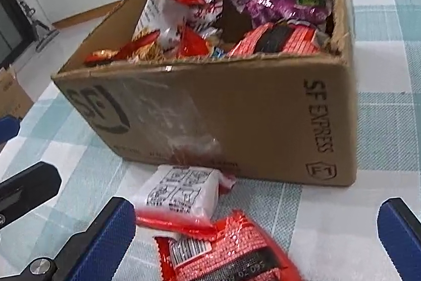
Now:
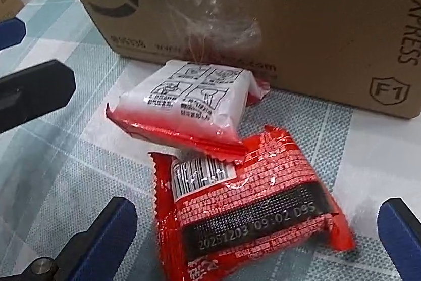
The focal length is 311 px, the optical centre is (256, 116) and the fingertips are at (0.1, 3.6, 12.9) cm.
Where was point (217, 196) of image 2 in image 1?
[200, 263]
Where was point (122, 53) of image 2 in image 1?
[124, 157]
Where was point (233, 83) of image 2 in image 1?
[204, 183]
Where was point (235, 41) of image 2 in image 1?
[204, 149]
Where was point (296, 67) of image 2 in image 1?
[251, 162]
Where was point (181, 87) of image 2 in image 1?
[169, 190]
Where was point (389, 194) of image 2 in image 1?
[333, 247]
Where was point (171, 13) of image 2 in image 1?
[155, 133]
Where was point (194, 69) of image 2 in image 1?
[178, 173]
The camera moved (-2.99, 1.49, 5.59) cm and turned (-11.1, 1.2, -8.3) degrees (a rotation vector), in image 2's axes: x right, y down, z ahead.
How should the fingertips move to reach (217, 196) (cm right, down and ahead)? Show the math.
Match in image 1: (200, 263)
Lens distortion: too large to triangulate
Depth ≈ 11.8 cm
Right of the camera = (x - centre x) · depth / focal length = (217 - 256) · 11.8 / 311 = -1.5 cm
Down from the camera = (y - centre y) · depth / focal length = (196 - 116) · 11.8 / 311 = 3.0 cm
Offset = (right, down, depth) - fingertips = (-1.5, 3.0, 11.8) - (0.1, 3.6, 12.9) = (-1.6, -0.6, -1.1) cm
Between the fingers? yes
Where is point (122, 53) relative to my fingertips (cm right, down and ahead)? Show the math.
Match in image 1: (124, 157)
Lens distortion: too large to triangulate
Depth ≈ 21.8 cm
Right of the camera ≈ -10.2 cm
Down from the camera ≈ -4.8 cm
Offset = (right, down, depth) - fingertips = (-10.2, -4.8, 21.8) - (0.1, 3.6, 12.9) = (-10.3, -8.4, 8.9) cm
Between the fingers? no
